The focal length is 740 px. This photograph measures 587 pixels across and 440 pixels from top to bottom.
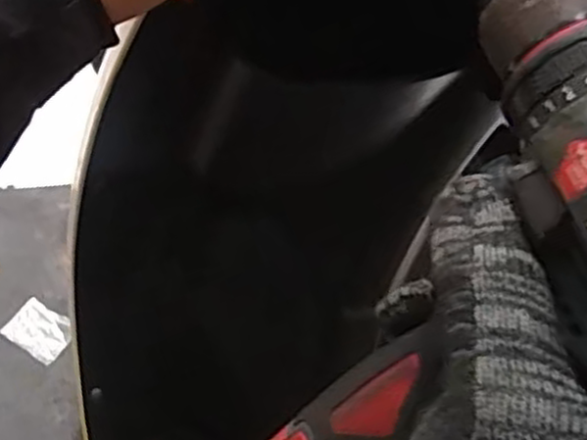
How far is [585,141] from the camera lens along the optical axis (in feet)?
0.708

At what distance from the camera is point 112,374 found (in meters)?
0.616

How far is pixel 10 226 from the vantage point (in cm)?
121.9

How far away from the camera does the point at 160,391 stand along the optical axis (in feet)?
2.112

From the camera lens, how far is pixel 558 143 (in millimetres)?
222

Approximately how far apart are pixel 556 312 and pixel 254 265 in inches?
15.44

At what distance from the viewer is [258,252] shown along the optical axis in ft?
1.959

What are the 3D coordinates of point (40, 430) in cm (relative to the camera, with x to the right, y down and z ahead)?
(-34.6, 29.2, 97.2)

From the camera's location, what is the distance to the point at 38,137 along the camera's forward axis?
1.232m

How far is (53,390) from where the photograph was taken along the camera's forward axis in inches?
40.14

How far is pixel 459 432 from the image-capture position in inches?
8.39

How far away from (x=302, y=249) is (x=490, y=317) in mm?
389

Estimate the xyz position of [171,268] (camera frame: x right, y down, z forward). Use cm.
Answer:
(-9.8, 3.8, 58.6)

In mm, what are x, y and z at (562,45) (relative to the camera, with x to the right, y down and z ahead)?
(71, -49, 234)

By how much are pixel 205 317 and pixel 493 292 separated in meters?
0.428
